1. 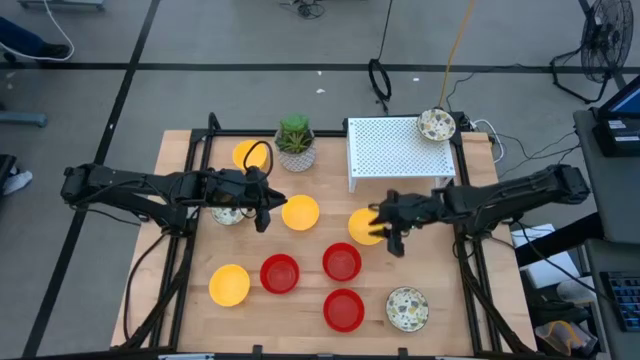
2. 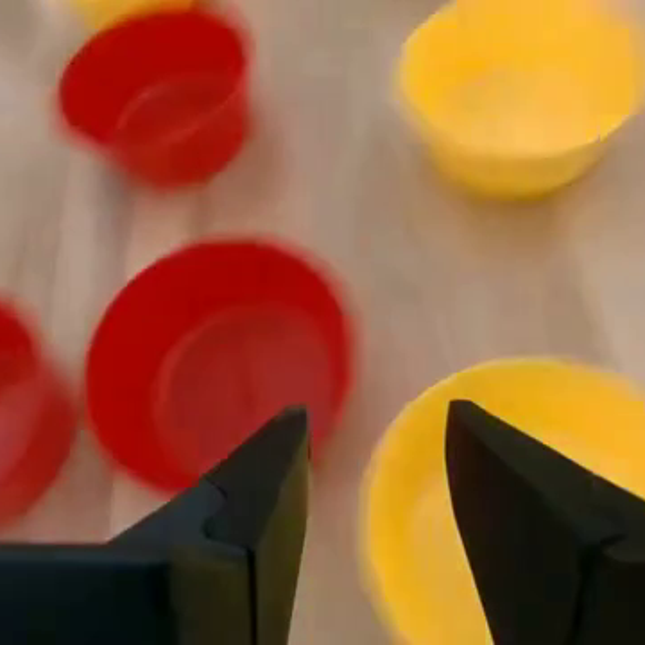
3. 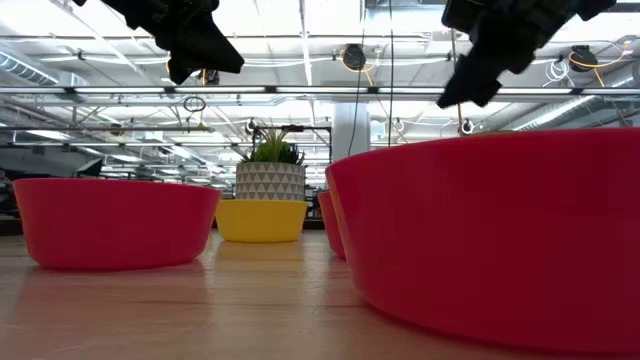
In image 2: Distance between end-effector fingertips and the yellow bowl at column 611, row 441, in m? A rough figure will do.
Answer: 0.15 metres
